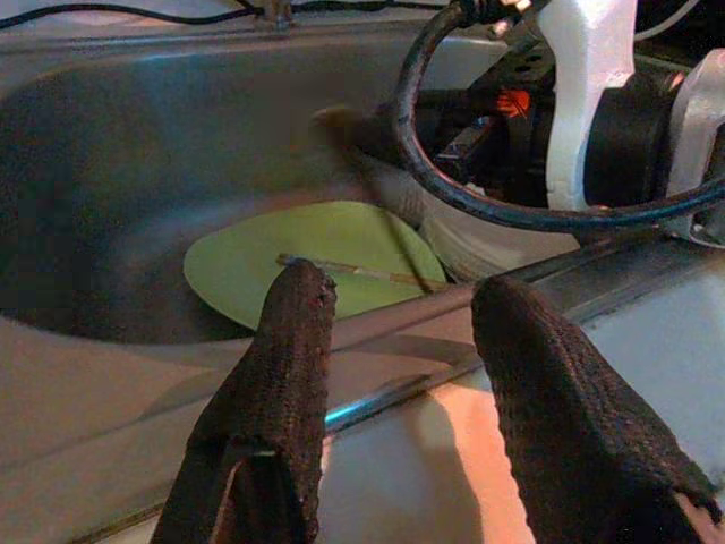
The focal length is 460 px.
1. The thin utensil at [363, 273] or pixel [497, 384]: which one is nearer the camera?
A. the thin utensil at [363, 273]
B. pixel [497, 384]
B.
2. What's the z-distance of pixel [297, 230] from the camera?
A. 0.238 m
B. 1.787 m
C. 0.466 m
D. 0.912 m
C.
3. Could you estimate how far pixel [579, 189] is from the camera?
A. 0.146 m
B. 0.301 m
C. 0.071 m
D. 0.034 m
A.
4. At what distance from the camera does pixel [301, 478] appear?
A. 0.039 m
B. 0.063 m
B.
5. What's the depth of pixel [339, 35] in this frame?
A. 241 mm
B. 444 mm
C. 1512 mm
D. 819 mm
B.
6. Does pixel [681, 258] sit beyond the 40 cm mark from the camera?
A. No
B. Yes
A.
